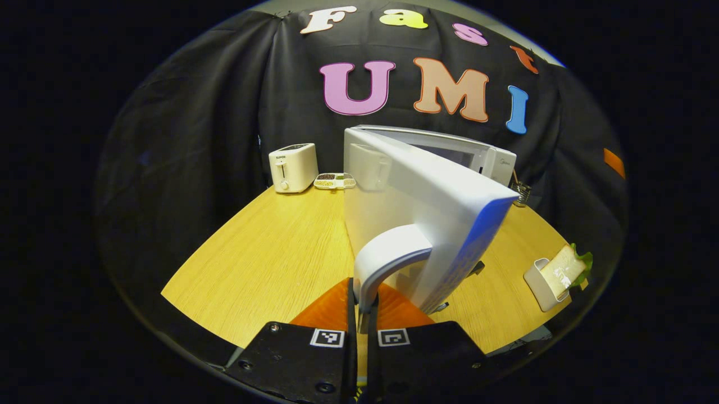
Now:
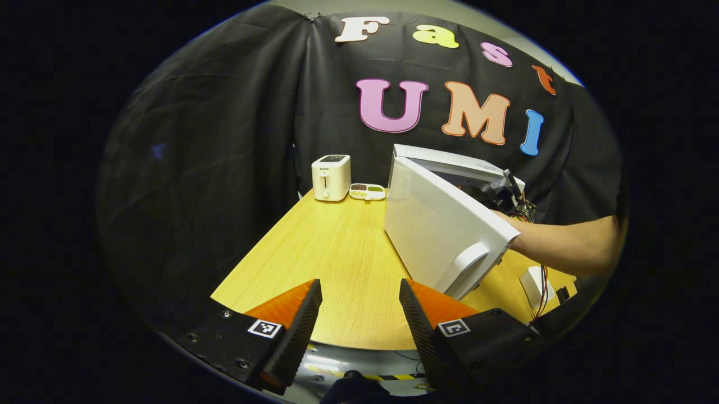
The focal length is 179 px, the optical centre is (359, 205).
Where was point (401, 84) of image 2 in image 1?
[366, 65]
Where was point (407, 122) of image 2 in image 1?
[375, 102]
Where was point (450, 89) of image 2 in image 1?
[420, 65]
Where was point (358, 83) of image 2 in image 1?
[321, 69]
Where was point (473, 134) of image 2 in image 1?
[450, 111]
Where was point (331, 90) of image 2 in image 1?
[293, 79]
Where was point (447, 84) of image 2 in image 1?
[416, 60]
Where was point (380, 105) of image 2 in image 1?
[345, 88]
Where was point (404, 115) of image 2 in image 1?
[371, 95]
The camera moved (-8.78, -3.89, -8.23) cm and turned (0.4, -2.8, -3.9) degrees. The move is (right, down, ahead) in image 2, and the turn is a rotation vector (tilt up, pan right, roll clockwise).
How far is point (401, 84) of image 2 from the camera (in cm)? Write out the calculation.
Match in image 1: (366, 65)
Lens distortion: too large to triangulate
Estimated depth ≈ 59.4 cm
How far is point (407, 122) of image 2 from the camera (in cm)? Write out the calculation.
Match in image 1: (375, 102)
Lens distortion: too large to triangulate
Estimated depth ≈ 69.0 cm
